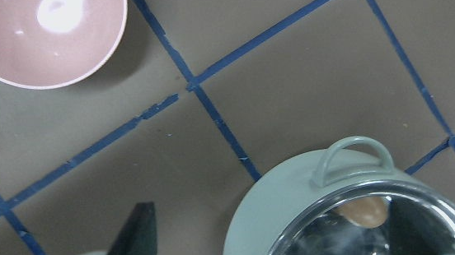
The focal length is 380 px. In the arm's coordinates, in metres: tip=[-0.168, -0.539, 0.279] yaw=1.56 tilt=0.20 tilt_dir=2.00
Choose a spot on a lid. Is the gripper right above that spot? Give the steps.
Lid: at (382, 224)
Spot straight below the gripper: (207, 119)
Gap right in the image ≈ 0.186 m
Gap up in the image ≈ -0.116 m
Image right, in the arm's axes = (cos(yaw), sin(yaw)) = (cos(1.56), sin(1.56)) = (0.011, 1.000)
Image up, in the arm's axes = (-sin(yaw), cos(yaw)) = (-1.000, 0.011)
Move = gap right × image right + gap up × image up = 0.186 × (0.011, 1.000) + (-0.116) × (-1.000, 0.011) = (0.118, 0.185) m
New position = tip + move = (-0.168, -0.539) + (0.118, 0.185) = (-0.050, -0.354) m
Distance to move = √(0.118² + 0.185²) = 0.219 m
Lined up (within 0.02 m)? 0.219 ≥ 0.02, so no
